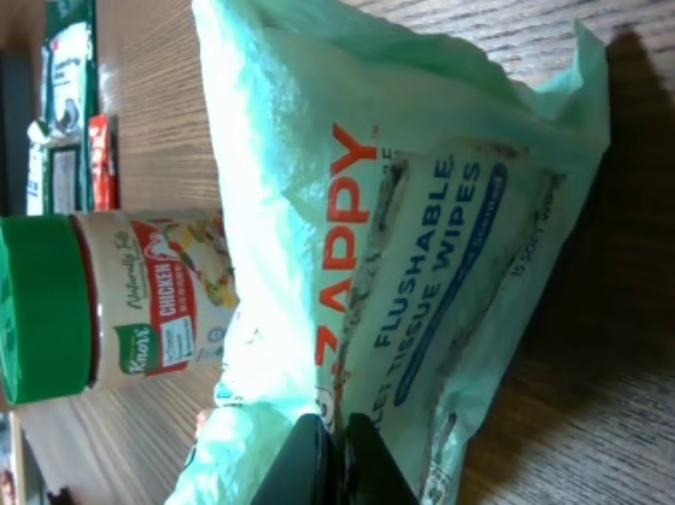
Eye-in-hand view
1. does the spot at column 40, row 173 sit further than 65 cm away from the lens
no
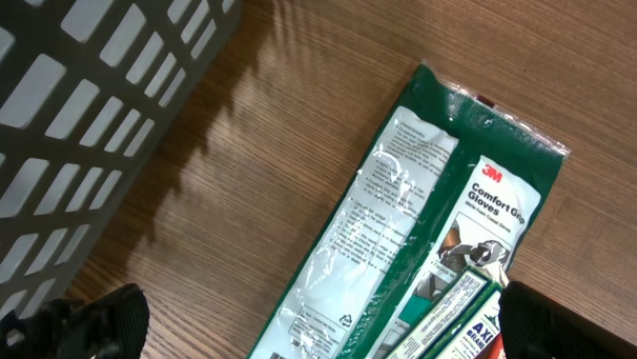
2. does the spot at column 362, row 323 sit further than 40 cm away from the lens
no
